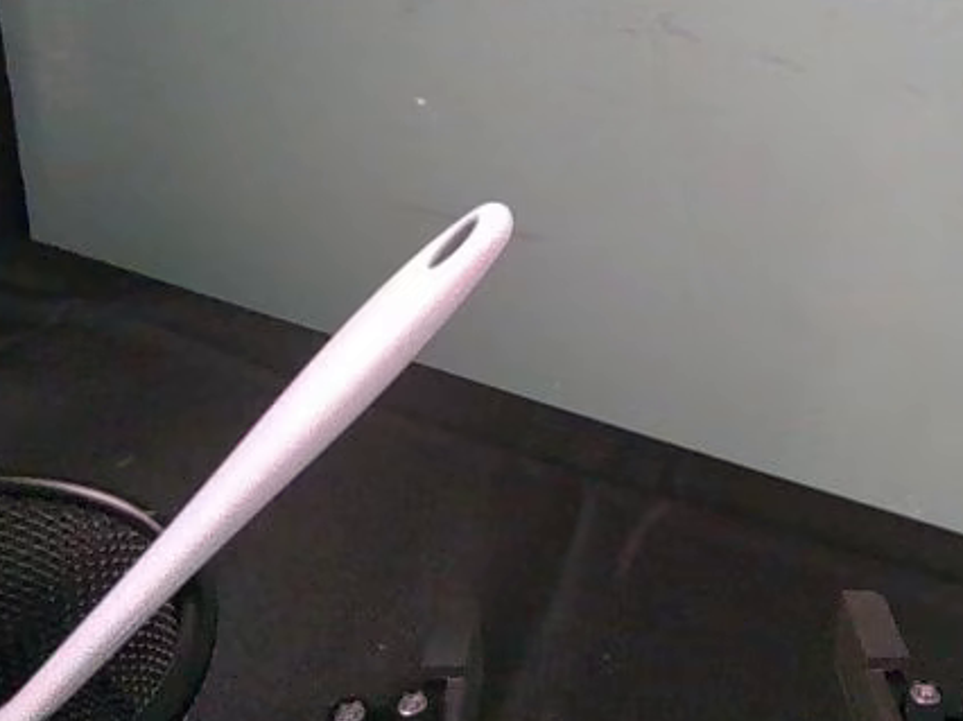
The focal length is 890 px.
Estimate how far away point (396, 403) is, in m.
0.382
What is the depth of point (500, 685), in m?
0.279
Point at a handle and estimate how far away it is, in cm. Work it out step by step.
Position in the image: (405, 313)
Opposite edges: (234, 450), (277, 493)
Span in pixels = √((277 − 234)² + (493 − 450)²) = 61 px
Physical span ≈ 1.0 cm
Depth = focal length × physical span ÷ span in pixels = 890 × 1.0 ÷ 61 = 14.6 cm
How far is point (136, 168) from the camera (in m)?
0.821
